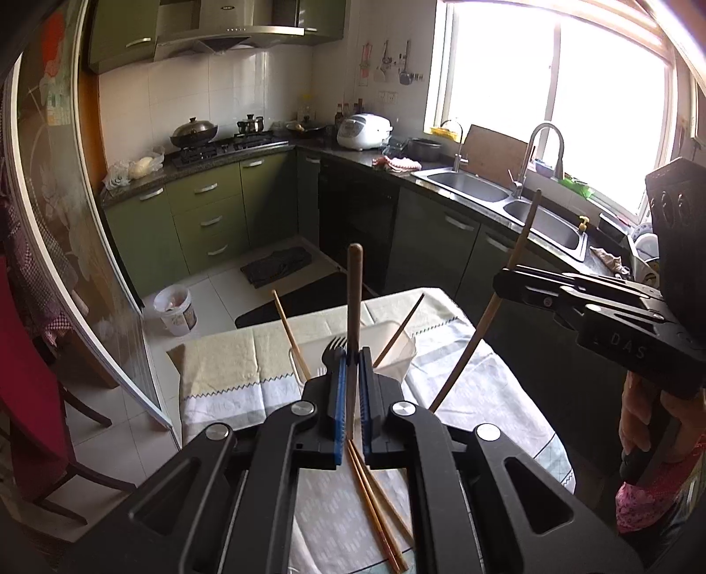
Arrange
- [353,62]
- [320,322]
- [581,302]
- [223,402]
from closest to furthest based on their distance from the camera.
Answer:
[581,302], [223,402], [320,322], [353,62]

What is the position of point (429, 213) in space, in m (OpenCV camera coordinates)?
(0.323, -0.312, 1.060)

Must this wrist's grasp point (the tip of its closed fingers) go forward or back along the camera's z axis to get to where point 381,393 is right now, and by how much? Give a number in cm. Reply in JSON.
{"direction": "back", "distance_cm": 3.9}

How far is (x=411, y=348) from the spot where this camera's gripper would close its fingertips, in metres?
0.206

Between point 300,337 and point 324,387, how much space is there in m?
0.435

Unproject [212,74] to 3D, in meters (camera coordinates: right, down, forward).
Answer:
(-0.997, -1.542, 1.297)

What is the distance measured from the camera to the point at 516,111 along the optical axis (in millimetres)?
1042

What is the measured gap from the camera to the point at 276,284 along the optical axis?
5.635 ft

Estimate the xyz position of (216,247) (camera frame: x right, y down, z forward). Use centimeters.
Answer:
(-88.9, -27.8, 163.2)

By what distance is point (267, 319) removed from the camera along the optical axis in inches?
58.85

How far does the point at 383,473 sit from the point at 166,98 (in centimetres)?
223.2

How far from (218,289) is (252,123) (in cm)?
115.4

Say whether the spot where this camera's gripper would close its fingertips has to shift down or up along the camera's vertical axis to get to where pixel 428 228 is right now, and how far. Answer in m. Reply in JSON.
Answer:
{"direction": "up", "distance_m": 0.291}

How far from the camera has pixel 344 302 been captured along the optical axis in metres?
1.597

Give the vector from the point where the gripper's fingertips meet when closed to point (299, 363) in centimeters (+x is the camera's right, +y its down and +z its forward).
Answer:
(-5.7, 4.8, 16.5)

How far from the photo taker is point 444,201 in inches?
38.31

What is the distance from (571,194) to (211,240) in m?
2.094

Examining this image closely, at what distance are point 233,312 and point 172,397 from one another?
0.637 meters

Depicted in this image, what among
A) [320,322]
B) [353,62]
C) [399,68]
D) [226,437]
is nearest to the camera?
[226,437]

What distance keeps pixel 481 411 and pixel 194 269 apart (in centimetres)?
178.4

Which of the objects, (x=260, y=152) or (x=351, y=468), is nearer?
(x=351, y=468)

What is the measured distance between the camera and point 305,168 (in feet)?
5.249

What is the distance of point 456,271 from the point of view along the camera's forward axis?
3.520 ft

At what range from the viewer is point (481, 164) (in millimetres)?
1217

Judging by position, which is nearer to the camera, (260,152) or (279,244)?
(260,152)

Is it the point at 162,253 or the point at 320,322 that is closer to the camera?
the point at 320,322

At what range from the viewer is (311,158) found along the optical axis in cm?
150.3
